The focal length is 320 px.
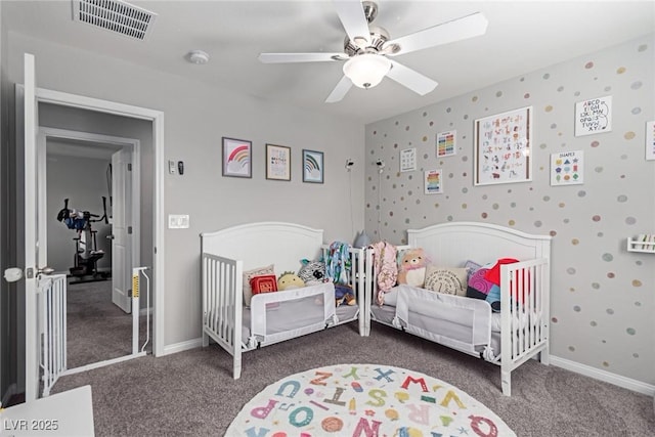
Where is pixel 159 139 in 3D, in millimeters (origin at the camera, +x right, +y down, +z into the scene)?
(-1360, -637, 2605)

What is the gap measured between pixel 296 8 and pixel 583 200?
7.62 ft

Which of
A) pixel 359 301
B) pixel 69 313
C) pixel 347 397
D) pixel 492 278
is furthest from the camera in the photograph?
pixel 69 313

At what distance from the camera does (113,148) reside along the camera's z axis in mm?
5250

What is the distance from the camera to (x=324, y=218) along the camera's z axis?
12.2ft

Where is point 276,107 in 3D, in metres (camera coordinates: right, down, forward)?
(-0.51, -1.12, 3.28)

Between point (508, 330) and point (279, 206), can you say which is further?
point (279, 206)

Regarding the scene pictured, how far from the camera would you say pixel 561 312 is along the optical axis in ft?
8.02

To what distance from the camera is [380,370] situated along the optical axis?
7.69ft

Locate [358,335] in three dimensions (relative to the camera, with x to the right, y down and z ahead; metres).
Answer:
(0.30, 1.11, 3.06)

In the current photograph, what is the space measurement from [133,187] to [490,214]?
150 inches

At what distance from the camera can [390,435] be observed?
5.45 feet

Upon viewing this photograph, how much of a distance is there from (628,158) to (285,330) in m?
2.67

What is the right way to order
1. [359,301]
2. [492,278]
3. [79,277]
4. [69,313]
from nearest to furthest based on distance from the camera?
[492,278] < [359,301] < [69,313] < [79,277]

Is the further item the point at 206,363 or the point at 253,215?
the point at 253,215

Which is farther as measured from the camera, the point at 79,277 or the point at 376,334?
the point at 79,277

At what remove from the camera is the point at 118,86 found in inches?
95.6

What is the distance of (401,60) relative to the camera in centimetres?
238

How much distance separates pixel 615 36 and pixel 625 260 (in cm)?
146

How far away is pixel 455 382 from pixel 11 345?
9.60 ft

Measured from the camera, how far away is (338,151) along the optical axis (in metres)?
3.82

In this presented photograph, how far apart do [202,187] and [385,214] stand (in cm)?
205

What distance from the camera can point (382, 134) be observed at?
385 cm
